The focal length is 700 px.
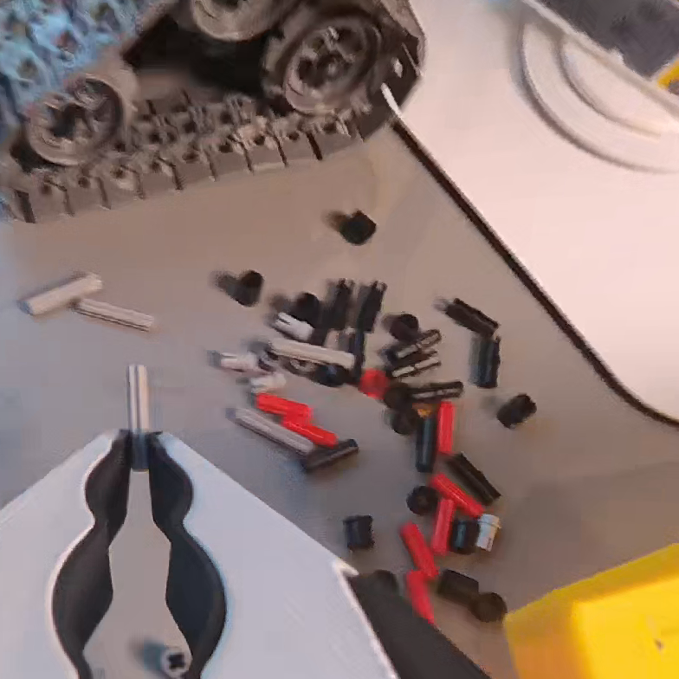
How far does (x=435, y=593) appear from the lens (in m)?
0.191

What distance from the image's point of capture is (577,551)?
0.209m

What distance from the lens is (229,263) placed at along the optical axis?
0.754 ft

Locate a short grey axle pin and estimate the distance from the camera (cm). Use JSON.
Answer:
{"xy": [136, 396], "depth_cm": 15.0}

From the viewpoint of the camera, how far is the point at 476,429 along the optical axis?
8.70 inches

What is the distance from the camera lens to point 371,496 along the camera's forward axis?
0.662 feet

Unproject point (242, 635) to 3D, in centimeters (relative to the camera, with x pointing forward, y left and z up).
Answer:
(7.9, 1.1, -3.6)

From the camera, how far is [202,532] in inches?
3.89

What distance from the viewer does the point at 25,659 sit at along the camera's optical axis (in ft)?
0.225

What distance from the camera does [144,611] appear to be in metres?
0.168

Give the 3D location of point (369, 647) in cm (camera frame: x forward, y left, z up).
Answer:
(8.2, -0.4, -3.7)
